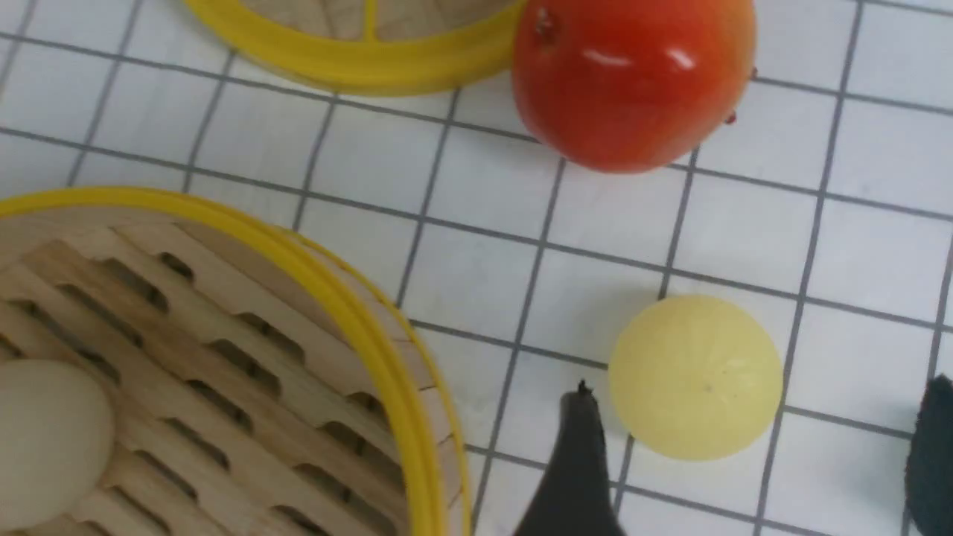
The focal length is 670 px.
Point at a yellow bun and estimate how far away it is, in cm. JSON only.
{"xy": [696, 363], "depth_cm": 21.2}
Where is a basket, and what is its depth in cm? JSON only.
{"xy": [253, 356], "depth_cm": 23.8}
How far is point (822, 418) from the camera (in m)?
0.242
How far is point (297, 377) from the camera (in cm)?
23.5
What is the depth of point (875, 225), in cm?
25.0
